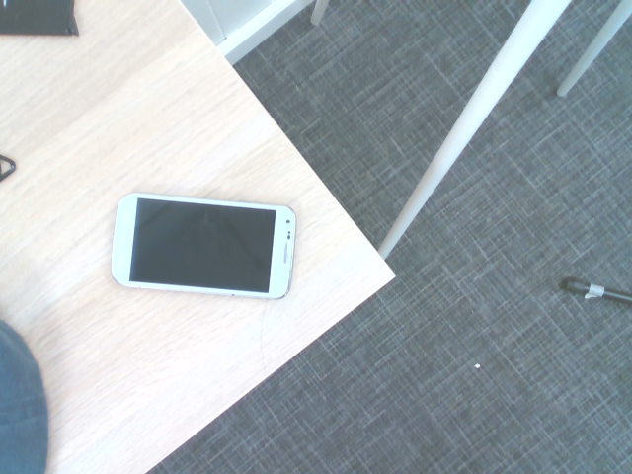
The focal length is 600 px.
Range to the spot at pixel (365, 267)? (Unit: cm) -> about 43.5 centimetres
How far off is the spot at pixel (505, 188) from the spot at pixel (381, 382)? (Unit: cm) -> about 46.4 centimetres
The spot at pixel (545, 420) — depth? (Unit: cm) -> about 119.0 centimetres
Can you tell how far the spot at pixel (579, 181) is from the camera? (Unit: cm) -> about 122.1 centimetres
